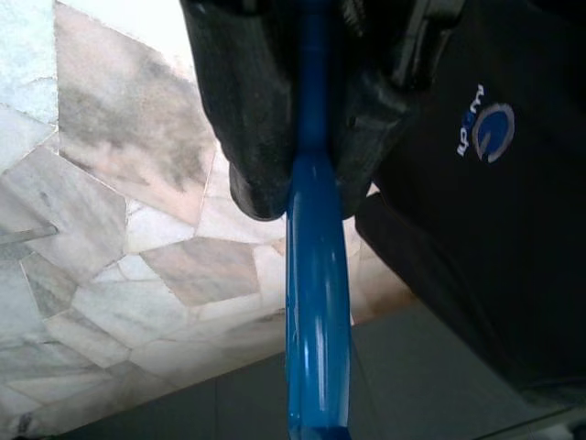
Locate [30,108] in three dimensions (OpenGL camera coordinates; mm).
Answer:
(-501, 220, -694)

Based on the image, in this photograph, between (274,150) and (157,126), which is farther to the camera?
(157,126)

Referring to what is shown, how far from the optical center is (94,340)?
1.09 m

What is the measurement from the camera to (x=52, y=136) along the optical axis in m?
0.73

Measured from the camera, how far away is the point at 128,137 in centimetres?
75.5

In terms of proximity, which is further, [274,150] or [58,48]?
[58,48]

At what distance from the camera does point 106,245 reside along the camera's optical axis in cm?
90.3

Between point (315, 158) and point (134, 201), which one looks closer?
point (315, 158)

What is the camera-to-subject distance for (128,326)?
1.08 m

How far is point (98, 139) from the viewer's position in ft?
2.45

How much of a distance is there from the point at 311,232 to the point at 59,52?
30.89 inches

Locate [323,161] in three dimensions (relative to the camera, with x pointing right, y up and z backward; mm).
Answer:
(6, 11, -66)

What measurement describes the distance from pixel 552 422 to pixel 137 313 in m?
1.01

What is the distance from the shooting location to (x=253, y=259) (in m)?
1.01

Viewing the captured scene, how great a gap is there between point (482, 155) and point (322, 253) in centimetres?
23.8

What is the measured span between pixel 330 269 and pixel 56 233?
0.98 m

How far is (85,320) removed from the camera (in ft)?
3.41
